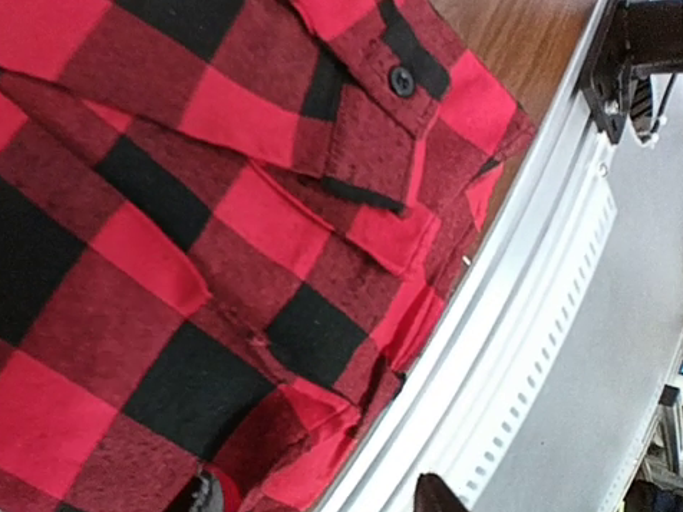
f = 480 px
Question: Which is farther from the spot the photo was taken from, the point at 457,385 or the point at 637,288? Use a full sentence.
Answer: Comparing the point at 637,288 and the point at 457,385, the more distant object is the point at 637,288.

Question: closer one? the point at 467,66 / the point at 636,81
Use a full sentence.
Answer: The nearer to the camera, of the point at 467,66 and the point at 636,81, is the point at 467,66.

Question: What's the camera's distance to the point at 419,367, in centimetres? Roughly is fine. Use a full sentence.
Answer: Looking through the camera, the point at 419,367 is about 23 centimetres away.

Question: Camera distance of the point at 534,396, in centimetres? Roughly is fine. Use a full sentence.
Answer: In this image, the depth of the point at 534,396 is roughly 31 centimetres.

